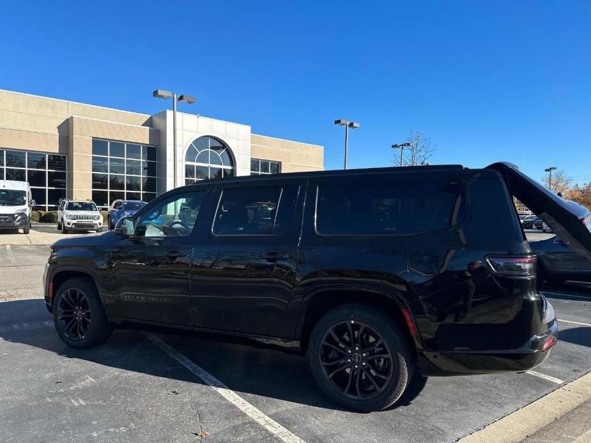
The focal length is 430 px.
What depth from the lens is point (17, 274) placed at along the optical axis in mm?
10039

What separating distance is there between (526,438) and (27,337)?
5.42 meters

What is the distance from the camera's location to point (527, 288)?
10.0ft

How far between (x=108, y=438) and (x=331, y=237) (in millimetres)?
2207

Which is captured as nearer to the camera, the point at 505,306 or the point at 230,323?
the point at 505,306

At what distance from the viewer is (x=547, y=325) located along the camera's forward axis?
3305 mm

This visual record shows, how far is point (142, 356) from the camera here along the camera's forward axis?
4.68 m

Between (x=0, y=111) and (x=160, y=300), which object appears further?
(x=0, y=111)

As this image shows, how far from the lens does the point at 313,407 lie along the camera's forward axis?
3553 mm

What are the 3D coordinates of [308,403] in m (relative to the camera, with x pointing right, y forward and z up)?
(0.11, 3.63, -1.54)

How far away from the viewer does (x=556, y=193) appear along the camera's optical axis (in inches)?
161

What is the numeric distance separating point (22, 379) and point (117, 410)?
127 cm

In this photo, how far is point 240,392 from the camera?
3.80 meters

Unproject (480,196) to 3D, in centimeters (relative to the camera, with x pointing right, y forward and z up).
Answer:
(140, 325, 19)

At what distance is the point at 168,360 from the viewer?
4.57 metres

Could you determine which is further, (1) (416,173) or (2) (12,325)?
(2) (12,325)

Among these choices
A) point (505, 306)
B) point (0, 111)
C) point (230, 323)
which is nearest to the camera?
point (505, 306)

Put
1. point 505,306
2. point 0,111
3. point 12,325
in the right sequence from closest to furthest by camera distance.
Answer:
point 505,306 → point 12,325 → point 0,111

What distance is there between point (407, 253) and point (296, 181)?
121 centimetres

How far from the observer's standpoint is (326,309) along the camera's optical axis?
12.2 feet

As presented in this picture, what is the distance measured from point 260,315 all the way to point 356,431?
1208 millimetres

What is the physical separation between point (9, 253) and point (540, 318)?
50.3 ft

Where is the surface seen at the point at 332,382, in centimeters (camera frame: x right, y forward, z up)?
(31, 358, -134)
